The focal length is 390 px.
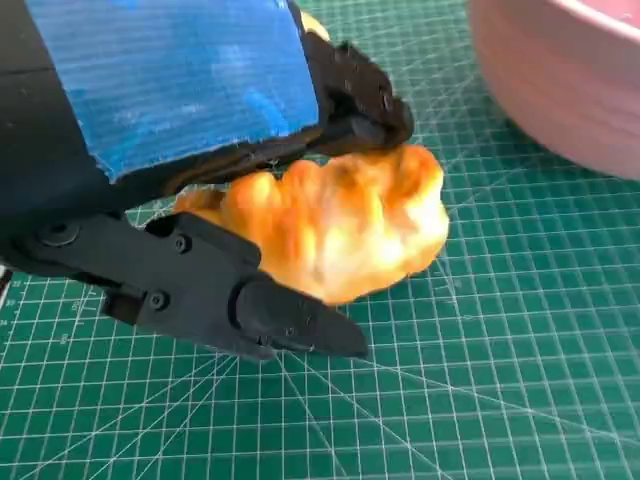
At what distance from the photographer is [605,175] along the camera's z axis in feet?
0.656

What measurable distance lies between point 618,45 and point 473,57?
6.00 inches

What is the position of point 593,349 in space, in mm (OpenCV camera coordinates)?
(114, 44, 160)

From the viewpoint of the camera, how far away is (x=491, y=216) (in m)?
0.193

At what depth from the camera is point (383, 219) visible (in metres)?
0.134

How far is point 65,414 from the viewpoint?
161 mm

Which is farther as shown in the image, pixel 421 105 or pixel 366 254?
pixel 421 105

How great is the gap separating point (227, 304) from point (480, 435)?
119mm

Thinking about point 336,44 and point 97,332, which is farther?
point 336,44

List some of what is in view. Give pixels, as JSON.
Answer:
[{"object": "bread", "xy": [339, 224]}]

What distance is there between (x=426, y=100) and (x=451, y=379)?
15.9 centimetres

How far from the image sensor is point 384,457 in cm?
14.7

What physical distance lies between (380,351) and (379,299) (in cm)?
2.3

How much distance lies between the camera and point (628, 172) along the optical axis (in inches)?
6.16

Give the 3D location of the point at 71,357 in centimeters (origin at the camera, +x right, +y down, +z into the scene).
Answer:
(-10.9, 5.1, 17.2)

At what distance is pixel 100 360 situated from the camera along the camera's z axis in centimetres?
17.1

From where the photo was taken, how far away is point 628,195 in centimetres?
19.4

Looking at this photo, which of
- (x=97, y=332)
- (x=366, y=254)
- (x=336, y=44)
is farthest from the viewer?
(x=336, y=44)
